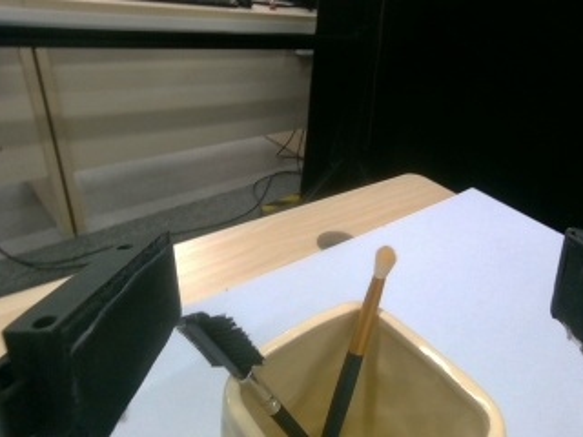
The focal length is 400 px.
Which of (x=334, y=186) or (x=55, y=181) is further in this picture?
(x=334, y=186)

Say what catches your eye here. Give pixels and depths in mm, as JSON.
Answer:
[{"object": "brushes", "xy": [368, 310], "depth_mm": 167}, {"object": "black bristled brush", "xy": [223, 339], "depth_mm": 126}]

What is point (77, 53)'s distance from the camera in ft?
3.722

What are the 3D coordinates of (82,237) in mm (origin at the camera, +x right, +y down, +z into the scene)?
(-705, 64, 1397)

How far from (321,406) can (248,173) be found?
1740 millimetres

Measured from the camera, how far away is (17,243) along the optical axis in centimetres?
131.8

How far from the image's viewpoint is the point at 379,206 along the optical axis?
0.510 metres

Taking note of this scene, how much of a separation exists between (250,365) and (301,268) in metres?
0.229

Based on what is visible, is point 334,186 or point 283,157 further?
point 283,157

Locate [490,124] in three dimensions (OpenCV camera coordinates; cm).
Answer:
(56.1, -26.5, 106.0)

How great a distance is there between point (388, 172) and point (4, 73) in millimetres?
1163

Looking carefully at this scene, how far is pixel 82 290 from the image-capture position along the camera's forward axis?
6.8 centimetres

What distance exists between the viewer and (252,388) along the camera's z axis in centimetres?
13.8

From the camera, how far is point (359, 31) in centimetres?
122.1

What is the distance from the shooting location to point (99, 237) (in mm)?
1407

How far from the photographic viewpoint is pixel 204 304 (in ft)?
1.023

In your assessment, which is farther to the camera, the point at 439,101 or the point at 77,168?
the point at 77,168

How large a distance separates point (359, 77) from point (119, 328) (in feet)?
4.441
